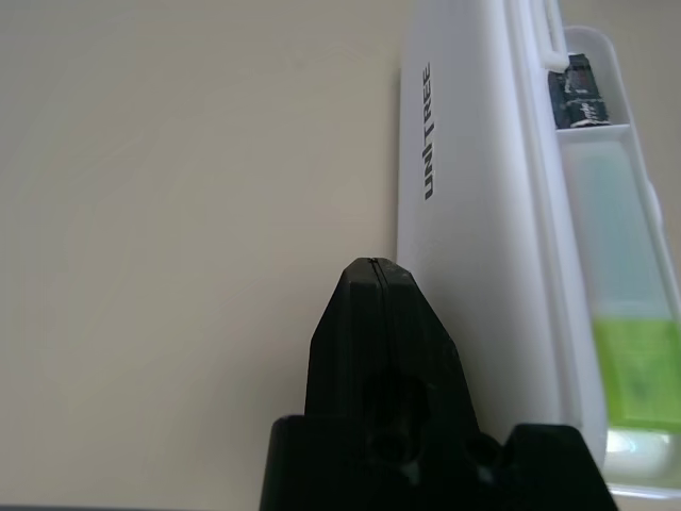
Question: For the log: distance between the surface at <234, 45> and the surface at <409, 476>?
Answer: 28.4 centimeters

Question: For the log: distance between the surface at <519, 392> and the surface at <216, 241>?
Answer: 15.8 centimeters

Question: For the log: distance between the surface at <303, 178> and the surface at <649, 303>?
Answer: 15.3 centimeters

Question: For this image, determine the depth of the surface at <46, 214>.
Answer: 24.4 centimeters

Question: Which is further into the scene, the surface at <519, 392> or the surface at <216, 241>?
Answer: the surface at <216, 241>

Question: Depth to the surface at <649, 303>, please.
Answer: 14.7 centimeters

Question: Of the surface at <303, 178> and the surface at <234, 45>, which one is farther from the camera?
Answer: the surface at <234, 45>

